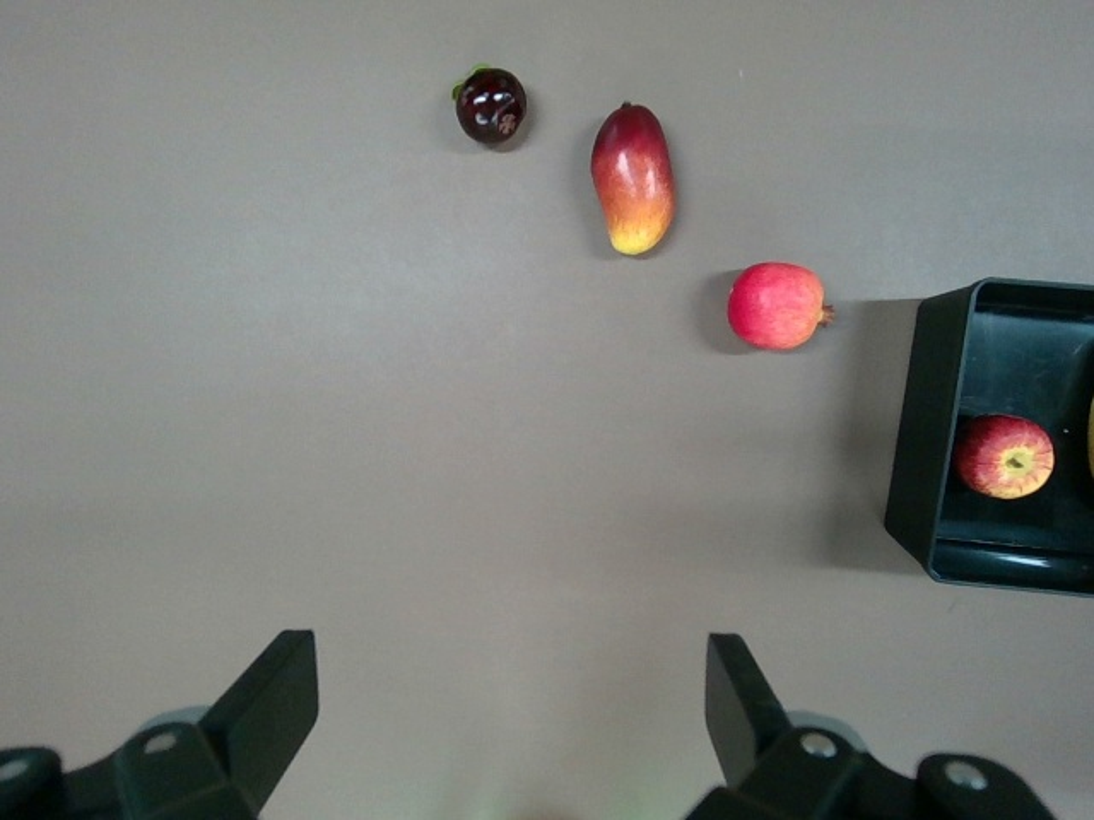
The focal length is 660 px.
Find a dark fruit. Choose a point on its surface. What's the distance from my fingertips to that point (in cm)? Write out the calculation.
Where the fingertips would meet: pixel (510, 667), depth ≈ 16.4 cm
Dark fruit: pixel (491, 103), depth ≈ 55.3 cm
Forward = object depth - fingertip depth = 55.3 - 16.4 = 38.9 cm
Right of the fingertips ≈ -4.1 cm
Down from the fingertips ≈ -32.6 cm
Total distance = sqrt(forward^2 + right^2 + down^2) = sqrt(38.9^2 + (-4.1)^2 + (-32.6)^2) = 50.9 cm
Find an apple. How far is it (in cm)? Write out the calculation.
Location: (1004, 460)
Opposite edges: (997, 498), (1009, 415)
Apparent span = sqrt((1009 - 997)^2 + (498 - 415)^2) = 84 px
Physical span ≈ 7.1 cm
Distance = focal length * physical span / apparent span = 660 * 7.1 / 84 = 55.8 cm
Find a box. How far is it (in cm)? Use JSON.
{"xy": [1000, 345], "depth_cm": 59.9}
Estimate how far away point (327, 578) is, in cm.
66.8
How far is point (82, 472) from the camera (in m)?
0.668
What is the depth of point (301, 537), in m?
0.664
